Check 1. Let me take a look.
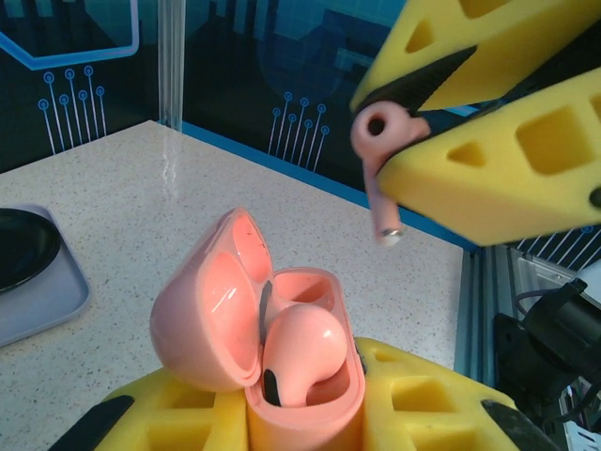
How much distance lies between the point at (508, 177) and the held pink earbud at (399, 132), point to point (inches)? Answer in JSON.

{"answer_in": 0.9}

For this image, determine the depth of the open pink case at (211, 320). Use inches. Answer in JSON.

{"answer_in": 2.2}

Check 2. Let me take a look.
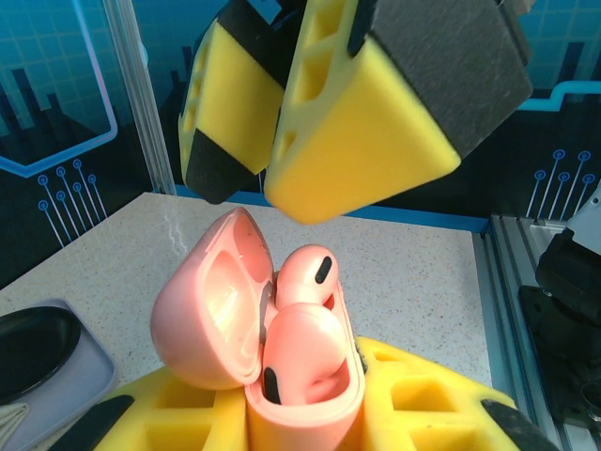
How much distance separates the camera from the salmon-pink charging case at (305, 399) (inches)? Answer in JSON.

{"answer_in": 2.5}

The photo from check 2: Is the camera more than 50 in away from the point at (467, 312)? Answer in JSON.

{"answer": false}

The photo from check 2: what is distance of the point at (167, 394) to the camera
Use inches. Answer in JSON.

{"answer_in": 2.5}

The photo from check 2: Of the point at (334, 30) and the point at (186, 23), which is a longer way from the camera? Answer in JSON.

{"answer": "point at (186, 23)"}

